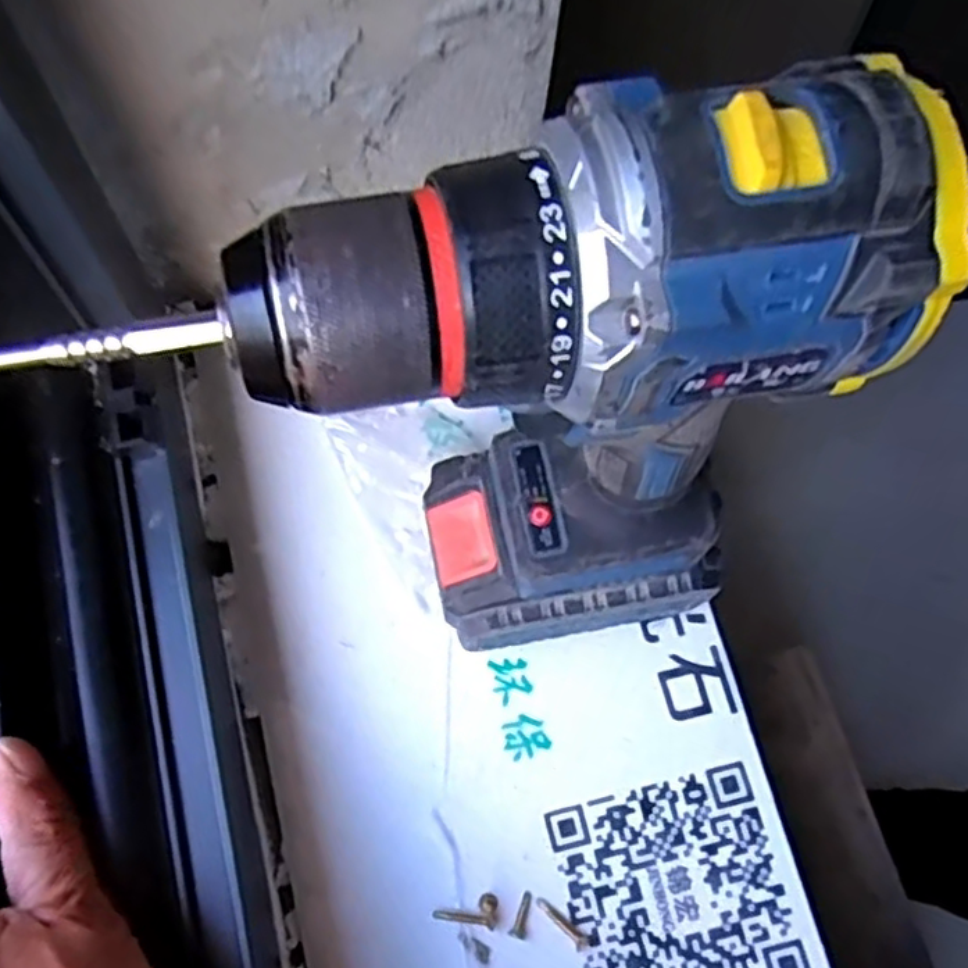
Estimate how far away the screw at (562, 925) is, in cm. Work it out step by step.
Opposite edges: (540, 897), (588, 947)
Actual size ≈ 2.9 cm
Size in the image = sqrt((588 - 540)^2 + (947 - 897)^2) = 69 px
Focal length ≈ 840 px
Depth = focal length * actual size / size in the image = 840 * 2.9 / 69 = 35.3 cm
